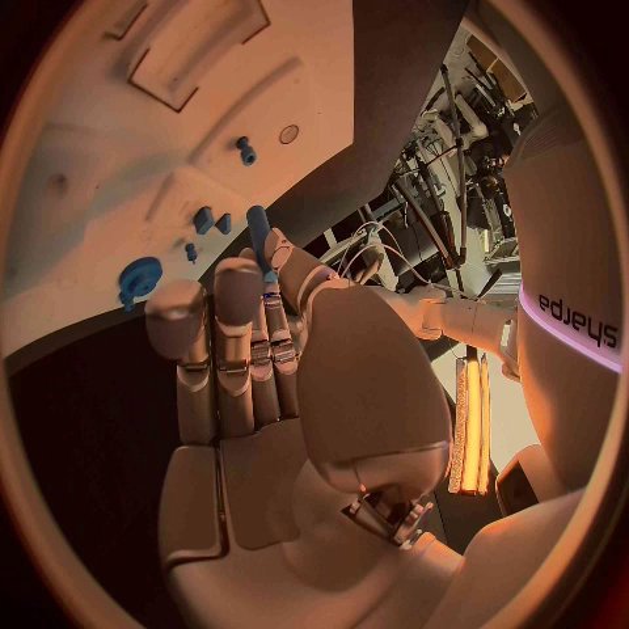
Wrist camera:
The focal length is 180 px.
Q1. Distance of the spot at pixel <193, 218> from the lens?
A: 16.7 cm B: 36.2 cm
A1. A

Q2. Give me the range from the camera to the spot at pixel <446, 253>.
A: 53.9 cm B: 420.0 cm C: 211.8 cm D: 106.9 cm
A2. A

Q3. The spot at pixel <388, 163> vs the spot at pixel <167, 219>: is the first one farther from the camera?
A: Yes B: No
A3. A

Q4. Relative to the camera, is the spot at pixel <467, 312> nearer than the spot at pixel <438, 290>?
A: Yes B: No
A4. A

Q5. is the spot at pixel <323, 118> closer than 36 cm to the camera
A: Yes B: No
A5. A

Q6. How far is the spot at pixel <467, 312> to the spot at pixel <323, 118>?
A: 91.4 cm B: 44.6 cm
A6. B

